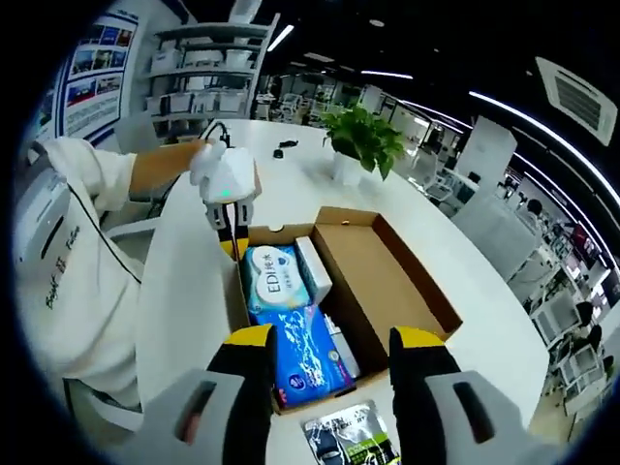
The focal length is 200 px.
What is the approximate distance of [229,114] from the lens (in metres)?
1.820

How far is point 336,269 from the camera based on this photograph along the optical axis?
0.330 m

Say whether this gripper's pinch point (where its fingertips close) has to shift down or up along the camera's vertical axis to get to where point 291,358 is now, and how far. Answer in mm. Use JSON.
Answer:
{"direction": "down", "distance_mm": 99}

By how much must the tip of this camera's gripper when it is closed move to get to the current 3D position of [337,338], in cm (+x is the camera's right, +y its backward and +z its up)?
(0.6, -16.0, -10.4)

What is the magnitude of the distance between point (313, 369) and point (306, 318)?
0.258ft

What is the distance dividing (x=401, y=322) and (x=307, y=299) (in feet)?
0.498

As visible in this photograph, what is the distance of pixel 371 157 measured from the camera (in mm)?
683

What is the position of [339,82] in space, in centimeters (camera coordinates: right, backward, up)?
(35.9, -442.2, 417.6)

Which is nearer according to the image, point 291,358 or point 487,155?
point 291,358

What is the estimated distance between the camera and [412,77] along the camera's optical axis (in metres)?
3.394

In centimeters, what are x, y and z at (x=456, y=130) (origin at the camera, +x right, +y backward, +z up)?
(309.8, -364.5, 250.8)

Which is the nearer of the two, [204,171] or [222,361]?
[222,361]

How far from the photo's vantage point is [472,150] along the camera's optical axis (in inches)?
136.89

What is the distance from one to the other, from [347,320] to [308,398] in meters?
0.140

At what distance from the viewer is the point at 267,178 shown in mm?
678

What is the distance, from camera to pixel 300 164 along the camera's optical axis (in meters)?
0.865

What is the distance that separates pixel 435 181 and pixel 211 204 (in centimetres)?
293.4

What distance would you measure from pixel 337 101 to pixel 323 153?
15.491 ft

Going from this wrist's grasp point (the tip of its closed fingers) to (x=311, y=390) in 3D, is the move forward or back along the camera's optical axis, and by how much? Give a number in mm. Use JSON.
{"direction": "forward", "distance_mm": 64}

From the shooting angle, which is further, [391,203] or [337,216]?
[391,203]

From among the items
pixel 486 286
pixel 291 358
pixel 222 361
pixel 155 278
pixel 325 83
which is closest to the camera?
pixel 222 361

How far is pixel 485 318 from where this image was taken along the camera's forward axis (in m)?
0.439

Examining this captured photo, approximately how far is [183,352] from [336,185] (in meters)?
0.727

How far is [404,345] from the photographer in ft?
0.274

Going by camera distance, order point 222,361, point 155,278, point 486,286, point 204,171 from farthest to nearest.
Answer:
point 486,286 > point 155,278 > point 204,171 > point 222,361

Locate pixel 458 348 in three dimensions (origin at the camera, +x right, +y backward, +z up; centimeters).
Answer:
(30.6, -34.6, -26.1)

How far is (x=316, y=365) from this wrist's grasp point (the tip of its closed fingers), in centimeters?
14.5
